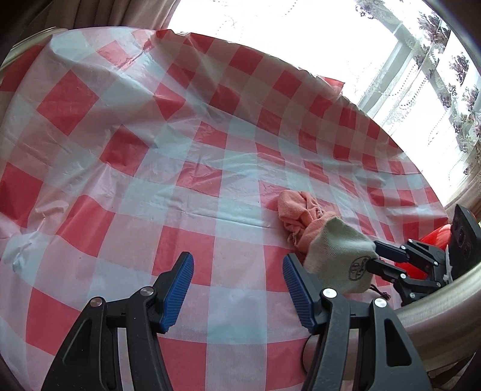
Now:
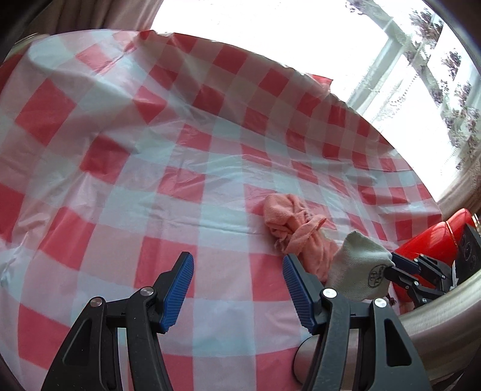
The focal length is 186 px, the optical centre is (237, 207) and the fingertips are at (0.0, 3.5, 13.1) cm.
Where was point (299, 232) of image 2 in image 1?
[311, 226]
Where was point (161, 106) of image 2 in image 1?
[179, 103]
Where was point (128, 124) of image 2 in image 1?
[148, 120]
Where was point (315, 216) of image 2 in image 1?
[326, 212]
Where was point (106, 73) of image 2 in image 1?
[126, 69]
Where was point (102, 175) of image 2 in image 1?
[121, 167]
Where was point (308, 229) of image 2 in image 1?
[320, 224]
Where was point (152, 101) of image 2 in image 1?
[171, 98]
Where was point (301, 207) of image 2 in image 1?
[313, 203]
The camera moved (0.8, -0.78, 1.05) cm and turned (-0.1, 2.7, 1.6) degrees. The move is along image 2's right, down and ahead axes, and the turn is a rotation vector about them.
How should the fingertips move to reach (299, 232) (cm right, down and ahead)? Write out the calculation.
Same point in image 1: (311, 226)
Lens distortion: small
Without the rotation = (311, 226) rotated by (0.1, -2.7, -1.6) degrees = (302, 223)
Parallax in y = 223 - 232 = -9 px, too small to triangulate
Estimated depth ≈ 19.6 cm
Right of the camera ≈ 6.8 cm
Down from the camera ≈ 2.7 cm
Offset = (right, down, depth) - fingertips = (6.8, 2.7, 19.6) - (0.0, 3.5, 13.1) = (6.8, -0.8, 6.5) cm
Would the fingertips close on that exact spot? no
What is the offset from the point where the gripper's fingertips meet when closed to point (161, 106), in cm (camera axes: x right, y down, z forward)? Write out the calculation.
Same point in image 1: (179, 103)
Lens distortion: too large to triangulate
Estimated depth ≈ 23.8 cm
Right of the camera ≈ -11.7 cm
Down from the camera ≈ -15.6 cm
Offset = (right, down, depth) - fingertips = (-11.7, -15.6, 23.8) - (0.0, 3.5, 13.1) = (-11.7, -19.1, 10.7) cm
Would the fingertips close on that exact spot? no
